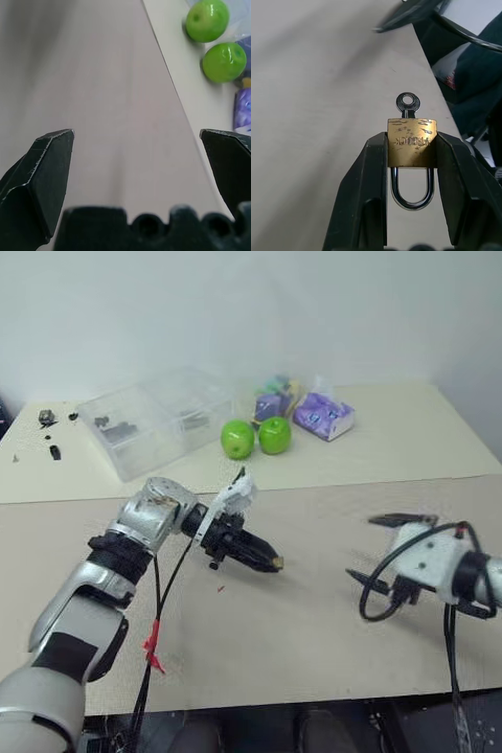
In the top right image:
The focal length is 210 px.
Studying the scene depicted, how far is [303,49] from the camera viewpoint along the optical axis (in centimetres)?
23.6

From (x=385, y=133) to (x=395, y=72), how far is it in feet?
0.65

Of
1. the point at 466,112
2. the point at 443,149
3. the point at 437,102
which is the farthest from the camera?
the point at 466,112

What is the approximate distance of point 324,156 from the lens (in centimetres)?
17.6

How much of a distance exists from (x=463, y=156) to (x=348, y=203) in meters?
0.04

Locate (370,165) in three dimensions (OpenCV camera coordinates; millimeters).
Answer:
(-2, 14, 70)

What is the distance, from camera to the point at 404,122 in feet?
0.31

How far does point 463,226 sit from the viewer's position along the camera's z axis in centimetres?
6.2

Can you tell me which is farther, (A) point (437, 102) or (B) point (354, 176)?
(A) point (437, 102)

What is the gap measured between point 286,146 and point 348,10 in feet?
0.82

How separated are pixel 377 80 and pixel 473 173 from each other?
8.22 inches

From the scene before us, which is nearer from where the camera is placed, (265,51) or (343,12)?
(265,51)

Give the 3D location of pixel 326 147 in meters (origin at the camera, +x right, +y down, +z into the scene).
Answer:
(-0.043, 0.019, 0.181)

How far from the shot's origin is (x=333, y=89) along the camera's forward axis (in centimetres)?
22.2

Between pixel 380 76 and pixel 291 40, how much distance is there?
0.358 feet

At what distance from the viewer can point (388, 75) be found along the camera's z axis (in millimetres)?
272

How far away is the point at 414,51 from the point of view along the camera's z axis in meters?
0.33

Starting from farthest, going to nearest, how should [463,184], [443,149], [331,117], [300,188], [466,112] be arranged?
[466,112] > [331,117] > [300,188] > [443,149] > [463,184]

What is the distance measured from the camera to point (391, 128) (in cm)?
9.4

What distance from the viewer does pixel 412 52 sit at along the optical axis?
0.33 meters

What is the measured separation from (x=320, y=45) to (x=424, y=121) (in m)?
0.20

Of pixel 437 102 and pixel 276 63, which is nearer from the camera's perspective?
pixel 276 63

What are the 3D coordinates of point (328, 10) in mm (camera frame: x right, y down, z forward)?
(-68, -165, 300)
